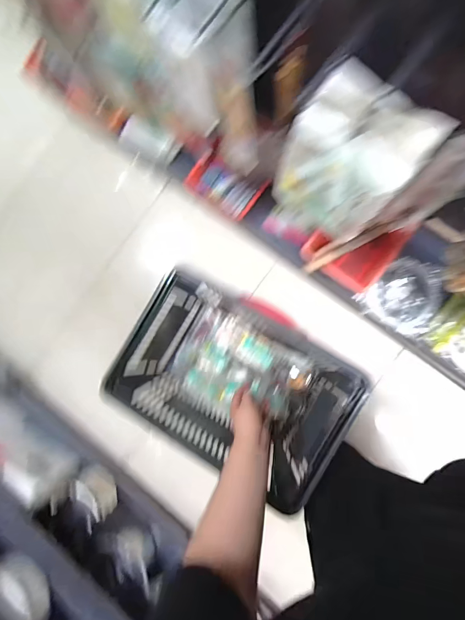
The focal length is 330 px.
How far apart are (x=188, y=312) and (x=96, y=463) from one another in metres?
1.003

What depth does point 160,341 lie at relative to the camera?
0.838m

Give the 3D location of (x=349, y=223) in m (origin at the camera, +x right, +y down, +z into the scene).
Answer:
(0.273, -0.202, 0.783)

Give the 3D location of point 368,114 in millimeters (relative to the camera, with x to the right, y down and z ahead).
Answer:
(221, -317, 544)

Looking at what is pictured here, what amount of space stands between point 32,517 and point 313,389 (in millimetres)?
997

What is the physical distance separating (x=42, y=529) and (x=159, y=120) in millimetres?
1419

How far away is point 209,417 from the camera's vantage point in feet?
2.839

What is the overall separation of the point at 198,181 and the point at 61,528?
1310mm

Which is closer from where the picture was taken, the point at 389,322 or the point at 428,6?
the point at 428,6

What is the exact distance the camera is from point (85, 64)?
39.58 inches

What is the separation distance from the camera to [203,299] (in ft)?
3.040

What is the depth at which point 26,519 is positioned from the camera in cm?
108.5

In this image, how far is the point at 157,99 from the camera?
1033 millimetres

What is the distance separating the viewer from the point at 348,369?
0.678 meters

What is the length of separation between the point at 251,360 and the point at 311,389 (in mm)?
168

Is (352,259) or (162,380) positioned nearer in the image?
(162,380)

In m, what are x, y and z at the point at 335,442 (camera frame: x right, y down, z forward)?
(0.202, 0.259, 0.655)

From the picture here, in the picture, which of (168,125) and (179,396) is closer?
(179,396)

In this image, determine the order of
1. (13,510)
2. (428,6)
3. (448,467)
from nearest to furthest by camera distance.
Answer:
(428,6)
(448,467)
(13,510)

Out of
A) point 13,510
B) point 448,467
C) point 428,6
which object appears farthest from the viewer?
point 13,510

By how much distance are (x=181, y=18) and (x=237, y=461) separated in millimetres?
796

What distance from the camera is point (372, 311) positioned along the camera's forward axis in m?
1.206

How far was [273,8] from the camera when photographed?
0.727 metres
